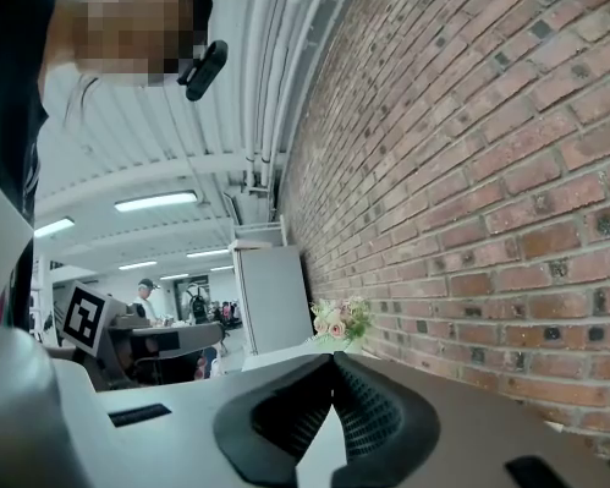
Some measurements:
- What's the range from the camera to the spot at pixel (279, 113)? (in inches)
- The camera is 56.8 in from the spot at pixel (279, 113).
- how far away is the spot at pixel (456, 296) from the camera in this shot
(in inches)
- About 13.8 in.
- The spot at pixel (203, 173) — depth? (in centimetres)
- Maybe 242.7 cm.
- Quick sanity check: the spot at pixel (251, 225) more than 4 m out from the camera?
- no
